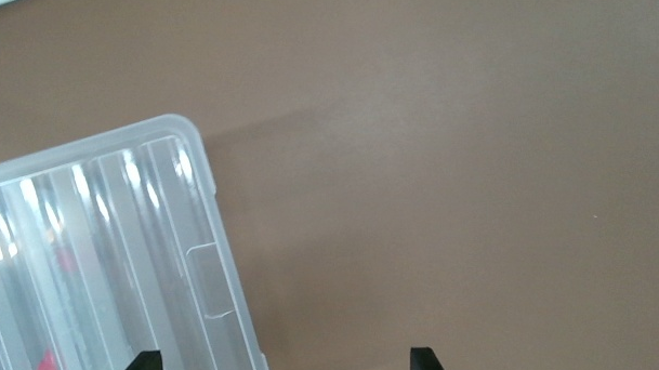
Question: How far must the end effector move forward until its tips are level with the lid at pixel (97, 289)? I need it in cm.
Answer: 32.7cm

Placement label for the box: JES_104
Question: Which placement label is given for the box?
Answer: The placement label given for the box is JES_104.

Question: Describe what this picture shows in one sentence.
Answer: A clear plastic box with a ridged lid sits on a plain brown surface, with the dark tips of a gripper showing at the bottom edge.

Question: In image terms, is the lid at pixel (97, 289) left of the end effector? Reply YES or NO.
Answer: YES

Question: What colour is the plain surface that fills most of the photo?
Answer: Brown

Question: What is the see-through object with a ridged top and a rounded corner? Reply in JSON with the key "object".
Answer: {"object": "plastic storage box"}

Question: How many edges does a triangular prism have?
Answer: Nine edges

